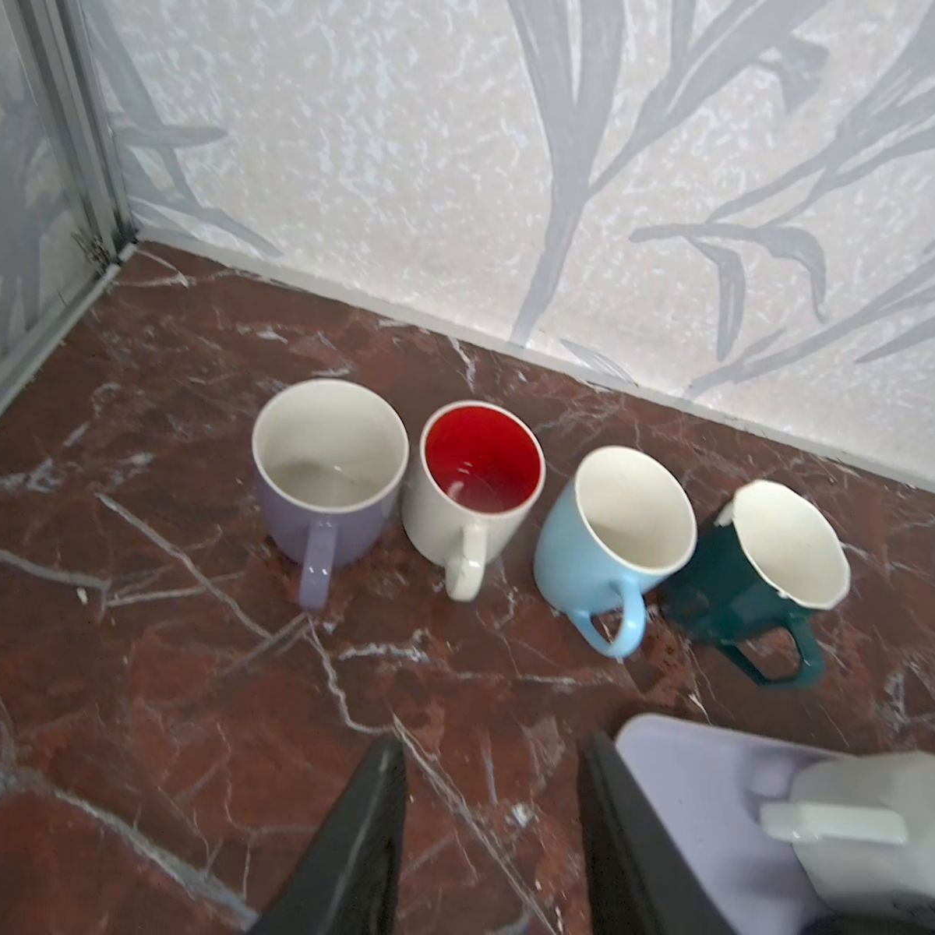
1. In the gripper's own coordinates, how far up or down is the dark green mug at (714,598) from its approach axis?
Down 144 millimetres
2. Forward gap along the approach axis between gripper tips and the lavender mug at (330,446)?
271 millimetres
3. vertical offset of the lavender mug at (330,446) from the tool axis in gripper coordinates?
Down 64 millimetres
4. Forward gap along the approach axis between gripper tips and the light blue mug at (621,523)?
255 millimetres
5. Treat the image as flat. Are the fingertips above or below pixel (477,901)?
Above
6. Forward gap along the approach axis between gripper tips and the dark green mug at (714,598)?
213 millimetres
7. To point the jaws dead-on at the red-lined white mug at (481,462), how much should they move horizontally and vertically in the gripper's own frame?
Left 3 millimetres, down 85 millimetres
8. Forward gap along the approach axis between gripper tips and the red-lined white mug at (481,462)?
288 millimetres
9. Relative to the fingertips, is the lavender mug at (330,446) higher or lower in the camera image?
Higher
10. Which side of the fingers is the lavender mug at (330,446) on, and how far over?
Left 107 millimetres
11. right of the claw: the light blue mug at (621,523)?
Yes
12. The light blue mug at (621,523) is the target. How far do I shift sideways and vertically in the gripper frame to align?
Right 96 millimetres, down 115 millimetres
